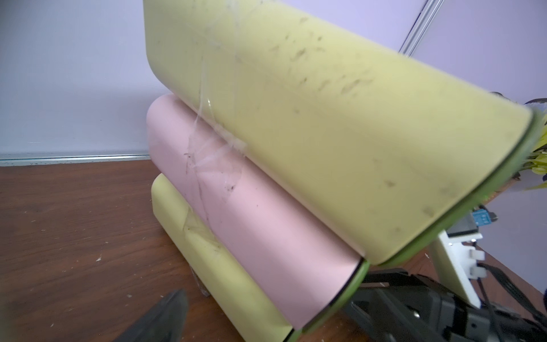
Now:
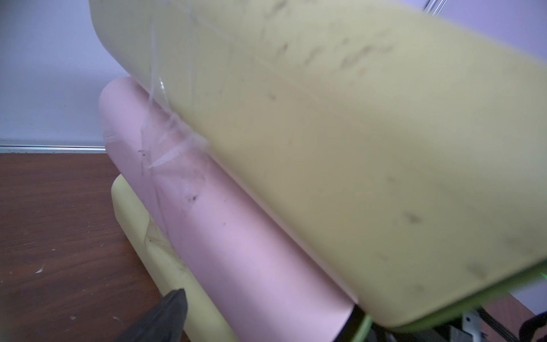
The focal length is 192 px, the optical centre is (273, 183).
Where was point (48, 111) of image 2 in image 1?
[88, 126]
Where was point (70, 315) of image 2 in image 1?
[127, 294]
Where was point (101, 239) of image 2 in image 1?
[143, 233]
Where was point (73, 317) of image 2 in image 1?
[129, 295]
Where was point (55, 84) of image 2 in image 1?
[94, 102]
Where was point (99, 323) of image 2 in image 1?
[150, 300]
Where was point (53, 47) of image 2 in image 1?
[93, 71]
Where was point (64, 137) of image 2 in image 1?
[100, 147]
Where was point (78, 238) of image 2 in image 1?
[124, 233]
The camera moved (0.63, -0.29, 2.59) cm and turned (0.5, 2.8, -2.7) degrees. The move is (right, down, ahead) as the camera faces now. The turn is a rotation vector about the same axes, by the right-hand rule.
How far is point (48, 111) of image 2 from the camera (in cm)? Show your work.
In image 1: (88, 126)
Lens distortion: small
Without the rotation = (88, 126) rotated by (-0.5, -2.8, 2.7) degrees = (73, 116)
Parallax in x = 73 - 48 = 25 px
Pixels from centre = 73 - 273 = -200 px
Depth = (focal length * move right - pixels from centre * move ahead) / parallax = (192 * 0.63 - (-200) * 2.59) / 25 = (120.96 - (-518)) / 25 = 638.96 / 25 = 25.6 cm
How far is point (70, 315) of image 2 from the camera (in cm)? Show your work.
In image 1: (127, 294)
Lens distortion: small, but non-square pixels can throw off triangulation
Depth ~ 15.0 cm
